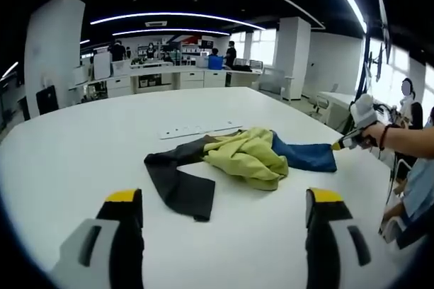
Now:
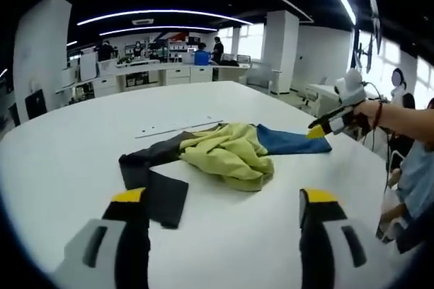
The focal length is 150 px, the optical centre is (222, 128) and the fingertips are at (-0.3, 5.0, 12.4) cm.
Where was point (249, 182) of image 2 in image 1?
[267, 182]
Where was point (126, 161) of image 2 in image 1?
[152, 161]
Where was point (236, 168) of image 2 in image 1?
[257, 170]
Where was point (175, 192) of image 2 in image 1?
[204, 189]
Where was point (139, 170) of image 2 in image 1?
[167, 169]
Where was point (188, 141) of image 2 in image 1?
[211, 144]
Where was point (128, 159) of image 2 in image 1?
[155, 158]
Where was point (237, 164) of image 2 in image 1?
[258, 167]
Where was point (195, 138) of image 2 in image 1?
[217, 142]
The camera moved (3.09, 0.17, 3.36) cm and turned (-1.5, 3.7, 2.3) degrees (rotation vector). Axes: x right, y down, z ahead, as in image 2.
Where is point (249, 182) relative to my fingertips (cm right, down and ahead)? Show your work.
Same point in image 1: (267, 182)
Lens distortion: too large to triangulate
Depth by eye ≈ 25.5 cm
Right of the camera ≈ 4.9 cm
Down from the camera ≈ 9.9 cm
From the fingertips = (right, down, depth) - fingertips = (4.9, 9.9, 25.5) - (-0.3, 5.0, 12.4) = (5.2, 4.9, 13.1) cm
Between the fingers? no
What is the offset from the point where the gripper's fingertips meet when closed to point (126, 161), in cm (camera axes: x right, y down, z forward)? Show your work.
Same point in image 1: (152, 161)
Lens distortion: too large to triangulate
Depth by eye ≈ 26.7 cm
Right of the camera ≈ -20.7 cm
Down from the camera ≈ 7.2 cm
From the fingertips = (right, down, depth) - fingertips = (-20.7, 7.2, 26.7) - (-0.3, 5.0, 12.4) = (-20.4, 2.2, 14.3) cm
Between the fingers? no
